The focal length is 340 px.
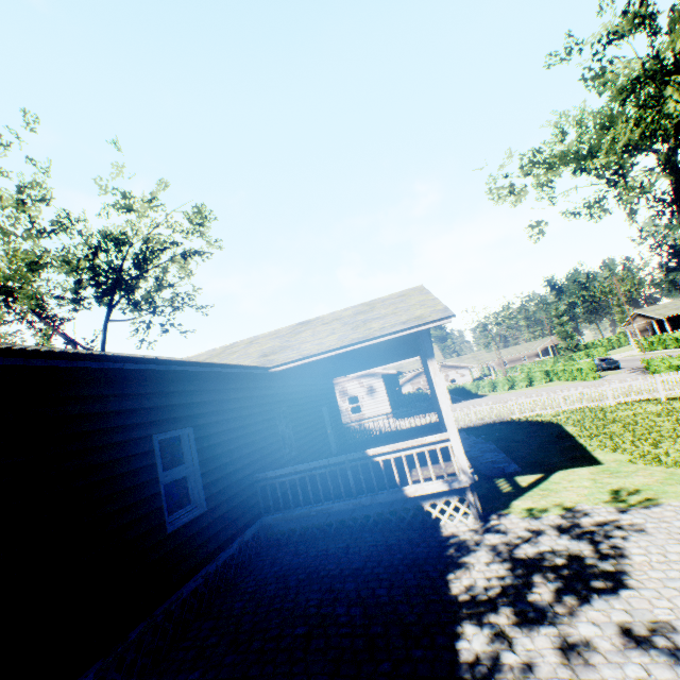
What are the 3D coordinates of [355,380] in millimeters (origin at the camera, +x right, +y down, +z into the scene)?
(1207, 3205, 26641)

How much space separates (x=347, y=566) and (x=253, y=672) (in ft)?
7.84

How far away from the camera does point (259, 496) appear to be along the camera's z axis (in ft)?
27.3

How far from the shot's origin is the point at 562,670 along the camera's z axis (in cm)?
348

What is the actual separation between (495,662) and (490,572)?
1778 mm

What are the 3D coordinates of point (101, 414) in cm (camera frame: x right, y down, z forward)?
(-350, 110, 499)

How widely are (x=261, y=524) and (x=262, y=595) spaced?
7.07 ft

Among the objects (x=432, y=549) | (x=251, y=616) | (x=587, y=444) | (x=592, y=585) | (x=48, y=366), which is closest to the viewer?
(x=48, y=366)

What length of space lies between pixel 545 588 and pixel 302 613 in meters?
3.52

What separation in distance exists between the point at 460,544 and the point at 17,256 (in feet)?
83.9

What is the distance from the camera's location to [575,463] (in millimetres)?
9695

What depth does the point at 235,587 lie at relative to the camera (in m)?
6.47

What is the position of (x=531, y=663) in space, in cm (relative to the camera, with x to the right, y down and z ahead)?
(205, 345, 363)

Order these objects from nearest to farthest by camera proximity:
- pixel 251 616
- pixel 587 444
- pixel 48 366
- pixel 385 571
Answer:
1. pixel 48 366
2. pixel 251 616
3. pixel 385 571
4. pixel 587 444

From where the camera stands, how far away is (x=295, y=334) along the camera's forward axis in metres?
11.4

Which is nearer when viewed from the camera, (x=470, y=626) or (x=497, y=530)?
(x=470, y=626)

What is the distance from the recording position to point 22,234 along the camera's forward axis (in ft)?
70.2

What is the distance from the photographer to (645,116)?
46.6ft

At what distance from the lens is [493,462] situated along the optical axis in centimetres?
1029

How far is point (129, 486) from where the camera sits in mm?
5098

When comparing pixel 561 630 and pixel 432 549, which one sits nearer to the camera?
pixel 561 630

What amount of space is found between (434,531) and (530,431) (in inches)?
411
